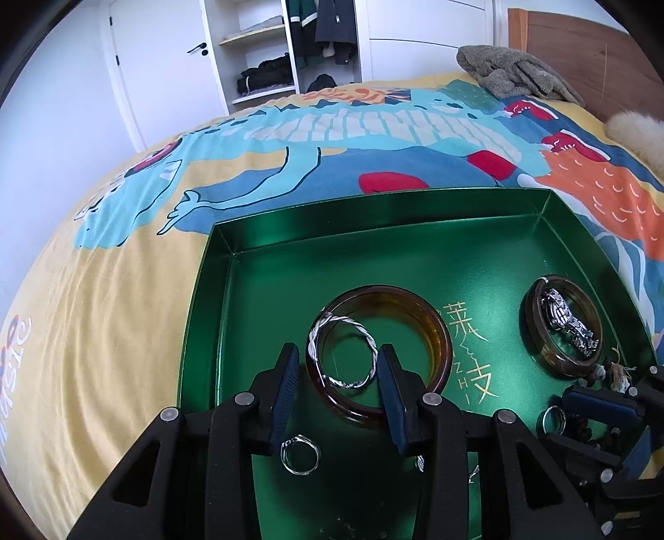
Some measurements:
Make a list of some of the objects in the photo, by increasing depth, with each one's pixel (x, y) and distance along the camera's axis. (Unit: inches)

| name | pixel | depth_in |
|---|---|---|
| silver ring | [327, 317] | 5.3 |
| brown glass bangle | [391, 301] | 5.6 |
| green metal tray | [474, 254] | 6.7 |
| black folded clothing | [278, 71] | 38.6 |
| black folded clothing | [323, 81] | 43.7 |

